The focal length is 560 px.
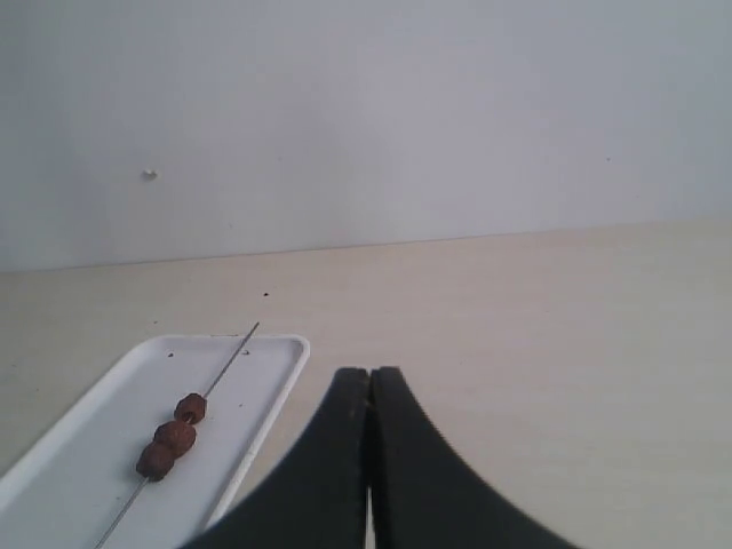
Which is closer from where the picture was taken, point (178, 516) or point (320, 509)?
point (320, 509)

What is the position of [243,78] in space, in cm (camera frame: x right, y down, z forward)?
(-14.1, -20.2, 65.9)

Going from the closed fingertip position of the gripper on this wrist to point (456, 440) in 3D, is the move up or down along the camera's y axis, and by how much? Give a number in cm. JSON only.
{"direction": "down", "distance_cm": 9.8}

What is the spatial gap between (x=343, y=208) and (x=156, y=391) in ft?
1.045

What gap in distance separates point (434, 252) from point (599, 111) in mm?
238

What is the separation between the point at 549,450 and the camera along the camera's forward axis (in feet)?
1.221

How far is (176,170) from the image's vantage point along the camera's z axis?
29.27 inches

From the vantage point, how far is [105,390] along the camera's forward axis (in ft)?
1.757

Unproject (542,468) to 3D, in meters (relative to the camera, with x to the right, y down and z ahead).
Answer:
(0.113, 0.137, 0.360)

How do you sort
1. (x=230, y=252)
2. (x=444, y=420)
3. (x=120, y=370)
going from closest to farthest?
1. (x=444, y=420)
2. (x=120, y=370)
3. (x=230, y=252)

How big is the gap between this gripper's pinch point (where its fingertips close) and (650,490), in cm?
29.3

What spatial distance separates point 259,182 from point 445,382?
39.1cm

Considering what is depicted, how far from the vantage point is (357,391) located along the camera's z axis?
0.335 feet

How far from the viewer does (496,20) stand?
1.877 feet

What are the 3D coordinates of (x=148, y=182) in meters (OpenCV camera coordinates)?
(-0.290, -0.093, 0.762)

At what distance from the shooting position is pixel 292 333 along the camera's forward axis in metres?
0.574

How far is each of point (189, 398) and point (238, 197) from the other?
33.9 centimetres

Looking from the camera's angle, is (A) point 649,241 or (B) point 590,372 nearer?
(B) point 590,372

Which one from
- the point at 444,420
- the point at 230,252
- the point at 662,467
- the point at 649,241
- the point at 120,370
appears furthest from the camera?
the point at 230,252

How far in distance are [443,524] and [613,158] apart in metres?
0.630

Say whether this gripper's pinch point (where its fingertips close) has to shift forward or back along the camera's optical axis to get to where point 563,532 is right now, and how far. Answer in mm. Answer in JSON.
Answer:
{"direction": "forward", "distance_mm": 199}

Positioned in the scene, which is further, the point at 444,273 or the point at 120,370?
the point at 444,273

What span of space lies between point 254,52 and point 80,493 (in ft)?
1.535

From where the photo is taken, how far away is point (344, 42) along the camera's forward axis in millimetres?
614

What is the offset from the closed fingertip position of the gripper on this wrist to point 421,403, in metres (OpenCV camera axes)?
(0.043, 0.083, 0.316)

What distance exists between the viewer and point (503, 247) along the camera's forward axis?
2.186 feet

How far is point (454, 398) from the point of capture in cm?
43.5
